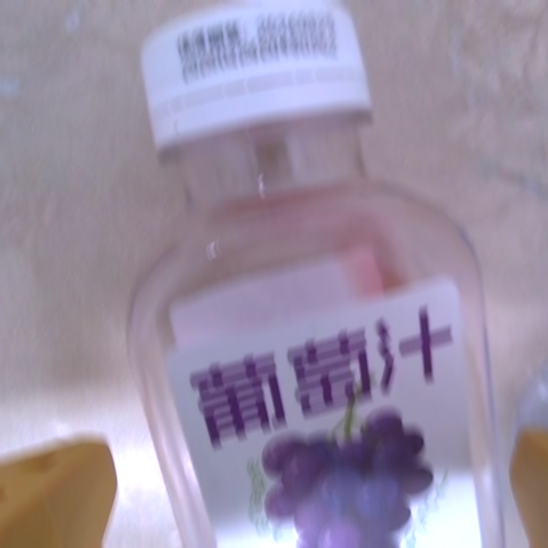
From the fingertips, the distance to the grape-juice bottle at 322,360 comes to 3 cm.
